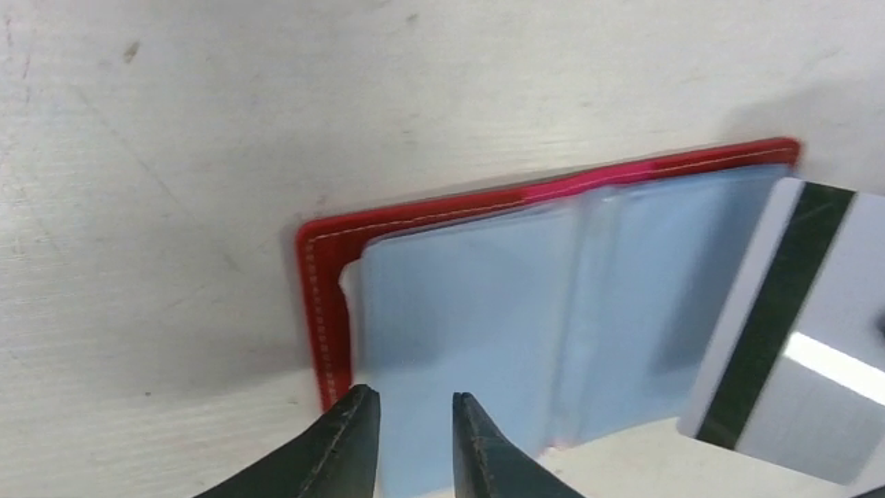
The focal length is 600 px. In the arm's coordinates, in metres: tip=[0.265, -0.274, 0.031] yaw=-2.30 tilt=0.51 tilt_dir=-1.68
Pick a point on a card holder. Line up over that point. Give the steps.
Card holder: at (544, 306)
Where the gripper would land: (389, 364)
Error right in the image: about 0.047 m
Error up in the image: about 0.009 m
Image right, in the arm's axes = (cos(yaw), sin(yaw)) = (cos(-2.30), sin(-2.30)) = (-0.666, -0.746)
Image up, in the arm's axes = (-sin(yaw), cos(yaw)) = (0.746, -0.666)
Move = error right * image right + error up * image up = 0.047 * (-0.666, -0.746) + 0.009 * (0.746, -0.666) = (-0.025, -0.041) m
Target = tip + move = (0.265, -0.274) + (-0.025, -0.041) = (0.240, -0.315) m
Length of the move = sqrt((-0.025)^2 + (-0.041)^2) = 0.048 m
Lined up to begin with (within 0.02 m)? 0.048 >= 0.02, so no
